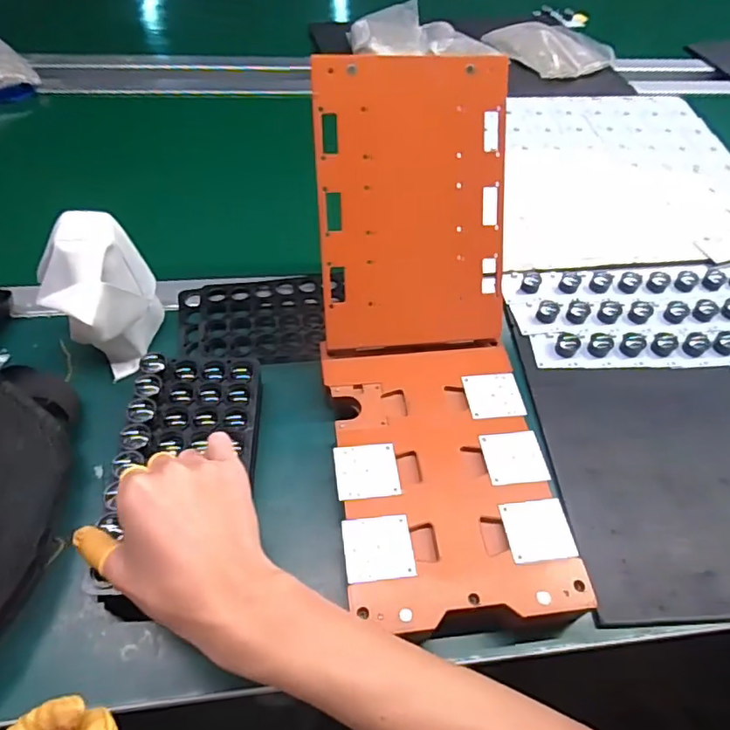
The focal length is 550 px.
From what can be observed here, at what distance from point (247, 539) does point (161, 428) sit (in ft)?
0.506

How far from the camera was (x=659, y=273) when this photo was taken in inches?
23.76

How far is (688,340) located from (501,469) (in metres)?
0.271

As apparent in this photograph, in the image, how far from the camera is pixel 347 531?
394 millimetres

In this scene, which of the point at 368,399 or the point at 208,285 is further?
the point at 208,285

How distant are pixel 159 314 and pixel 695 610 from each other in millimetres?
511

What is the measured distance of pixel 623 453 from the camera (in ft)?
1.609

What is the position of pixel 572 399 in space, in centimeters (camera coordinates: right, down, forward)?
(19.3, 3.2, 50.9)

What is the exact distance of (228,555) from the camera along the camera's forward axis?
1.018 feet

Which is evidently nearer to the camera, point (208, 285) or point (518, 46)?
point (208, 285)

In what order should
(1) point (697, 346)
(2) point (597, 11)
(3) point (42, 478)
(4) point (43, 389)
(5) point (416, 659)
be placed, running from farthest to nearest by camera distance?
1. (2) point (597, 11)
2. (1) point (697, 346)
3. (4) point (43, 389)
4. (3) point (42, 478)
5. (5) point (416, 659)

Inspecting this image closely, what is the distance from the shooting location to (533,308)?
576 mm

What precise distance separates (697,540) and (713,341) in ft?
0.731

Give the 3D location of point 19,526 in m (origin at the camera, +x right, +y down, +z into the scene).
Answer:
(-0.246, 0.115, 0.390)

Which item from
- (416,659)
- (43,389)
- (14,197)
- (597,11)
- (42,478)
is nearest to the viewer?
(416,659)

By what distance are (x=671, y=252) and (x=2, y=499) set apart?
0.720 meters

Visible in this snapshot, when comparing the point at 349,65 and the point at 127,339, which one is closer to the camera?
the point at 349,65

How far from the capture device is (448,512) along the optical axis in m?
0.408

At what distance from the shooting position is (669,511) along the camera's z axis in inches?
17.73

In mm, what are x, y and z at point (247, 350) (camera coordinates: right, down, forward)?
(-112, -14, 524)

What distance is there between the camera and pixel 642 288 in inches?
23.57

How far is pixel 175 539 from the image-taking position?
30.6cm

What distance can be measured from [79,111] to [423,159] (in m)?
0.655
